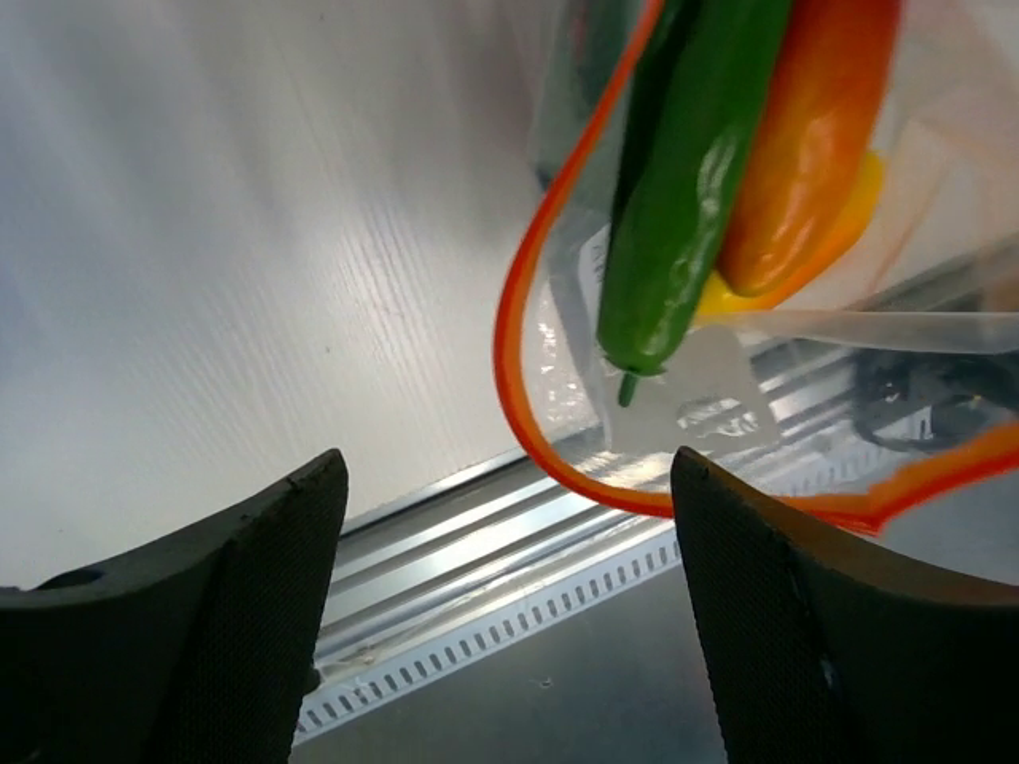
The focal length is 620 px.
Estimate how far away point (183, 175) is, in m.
0.256
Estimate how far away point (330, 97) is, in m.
0.260
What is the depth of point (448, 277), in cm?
31.1
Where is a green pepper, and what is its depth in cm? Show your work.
Location: (671, 226)
Opposite edges: (621, 176), (729, 210)
Apparent size = √((729 − 621)² + (210 − 176)²) = 113 px
True size ≈ 3.5 cm
Distance from the camera = focal length × true size ÷ apparent size = 620 × 3.5 ÷ 113 = 19.2 cm
